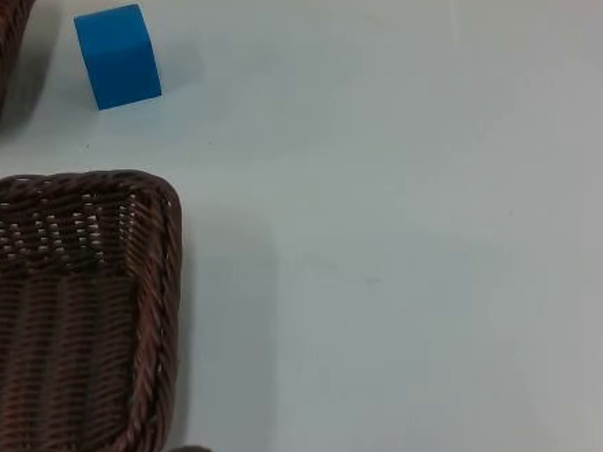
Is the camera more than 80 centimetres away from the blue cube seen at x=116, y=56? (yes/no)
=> No
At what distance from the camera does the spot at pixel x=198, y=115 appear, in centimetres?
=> 60.9 centimetres
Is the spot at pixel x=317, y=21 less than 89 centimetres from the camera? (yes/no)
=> Yes
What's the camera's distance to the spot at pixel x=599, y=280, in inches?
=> 19.2 inches
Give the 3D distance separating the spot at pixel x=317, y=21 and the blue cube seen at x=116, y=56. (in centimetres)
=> 17.4 centimetres
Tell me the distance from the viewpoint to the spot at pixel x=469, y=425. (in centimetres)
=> 42.8 centimetres
